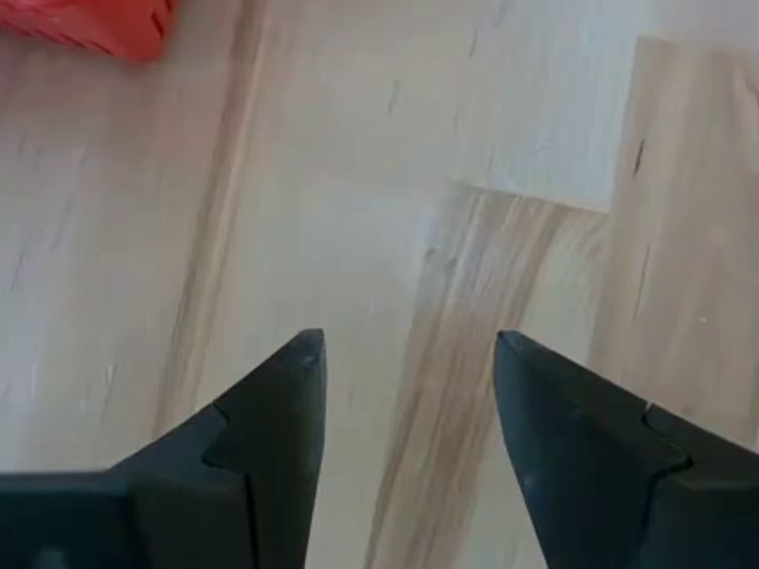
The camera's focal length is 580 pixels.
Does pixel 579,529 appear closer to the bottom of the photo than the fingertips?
yes
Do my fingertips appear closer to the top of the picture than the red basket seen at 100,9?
no
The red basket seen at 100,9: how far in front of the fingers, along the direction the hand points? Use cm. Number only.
1.6
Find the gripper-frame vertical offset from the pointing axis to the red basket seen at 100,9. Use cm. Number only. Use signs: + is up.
6.2
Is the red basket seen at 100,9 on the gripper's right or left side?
left
